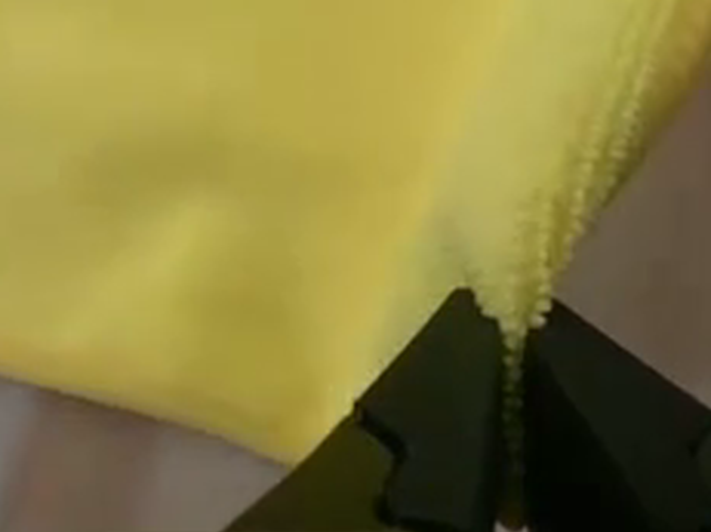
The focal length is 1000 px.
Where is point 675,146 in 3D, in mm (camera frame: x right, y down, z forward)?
(66, -25, 199)

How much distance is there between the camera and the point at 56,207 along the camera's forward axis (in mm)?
182

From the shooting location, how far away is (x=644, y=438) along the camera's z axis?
0.236 ft

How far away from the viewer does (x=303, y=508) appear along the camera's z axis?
6.4cm

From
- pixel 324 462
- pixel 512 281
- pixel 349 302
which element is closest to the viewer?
pixel 324 462

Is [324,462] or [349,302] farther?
[349,302]

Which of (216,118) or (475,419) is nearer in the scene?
(475,419)

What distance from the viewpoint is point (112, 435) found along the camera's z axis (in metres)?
0.182

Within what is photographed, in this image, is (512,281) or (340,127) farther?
(340,127)

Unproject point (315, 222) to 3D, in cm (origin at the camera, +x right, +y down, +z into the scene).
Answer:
(-0.7, -0.8, 18.6)

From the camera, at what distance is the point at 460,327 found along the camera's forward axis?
0.314 ft

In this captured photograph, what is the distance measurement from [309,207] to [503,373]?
104 millimetres

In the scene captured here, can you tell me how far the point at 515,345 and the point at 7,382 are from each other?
117mm

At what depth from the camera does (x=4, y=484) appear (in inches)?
7.05

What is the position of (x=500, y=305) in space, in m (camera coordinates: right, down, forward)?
(0.015, 0.004, 0.101)

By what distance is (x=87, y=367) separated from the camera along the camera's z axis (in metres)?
0.180

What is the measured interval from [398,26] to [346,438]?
5.22 inches

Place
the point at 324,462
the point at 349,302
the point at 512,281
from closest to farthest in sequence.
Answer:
the point at 324,462, the point at 512,281, the point at 349,302

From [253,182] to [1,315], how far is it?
50 millimetres

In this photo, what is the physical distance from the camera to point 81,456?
0.593ft

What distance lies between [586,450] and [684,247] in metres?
0.133

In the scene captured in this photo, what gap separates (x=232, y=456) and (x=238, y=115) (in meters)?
0.062

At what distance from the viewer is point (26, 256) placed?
0.181m
